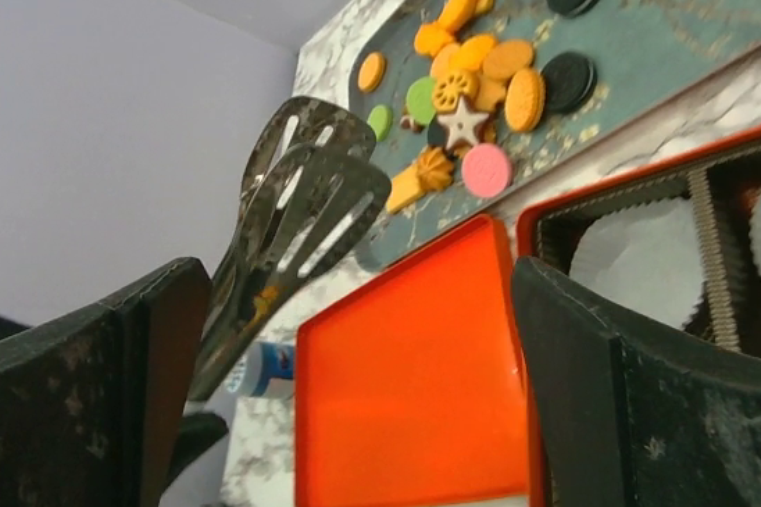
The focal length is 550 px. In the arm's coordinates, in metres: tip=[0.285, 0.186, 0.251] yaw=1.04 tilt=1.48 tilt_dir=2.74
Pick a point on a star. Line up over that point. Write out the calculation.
Star: pixel (464, 121)
Spot straight below the gripper: (754, 380)
Gap right in the image ≈ -0.128 m
Gap up in the image ≈ 0.228 m
Image right, in the arm's axes = (cos(yaw), sin(yaw)) = (cos(1.04), sin(1.04)) = (0.506, 0.862)
Image up, in the arm's axes = (-sin(yaw), cos(yaw)) = (-0.862, 0.506)
Move = gap right × image right + gap up × image up = -0.128 × (0.506, 0.862) + 0.228 × (-0.862, 0.506) = (-0.261, 0.005) m
Target = tip + move = (0.285, 0.186) + (-0.261, 0.005) = (0.024, 0.191) m
Length of the move = √((-0.261)² + 0.005²) = 0.261 m
Already lined up (within 0.02 m)? 0.261 ≥ 0.02, so no
